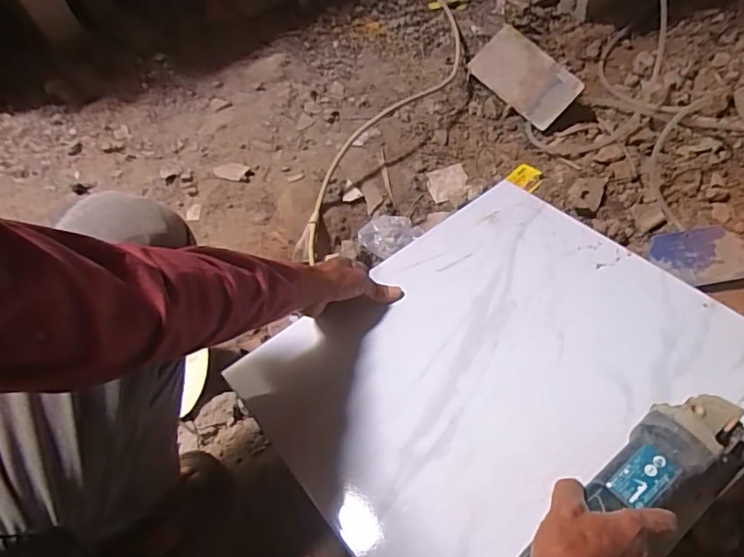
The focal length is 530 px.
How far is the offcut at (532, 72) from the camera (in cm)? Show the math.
Opposite edges: (485, 44), (565, 111)
Real size ≈ 19.9 cm
Size in the image = sqrt((565 - 485)^2 + (111 - 44)^2) = 104 px
Depth = focal length * real size / size in the image = 530 * 19.9 / 104 = 101.4 cm
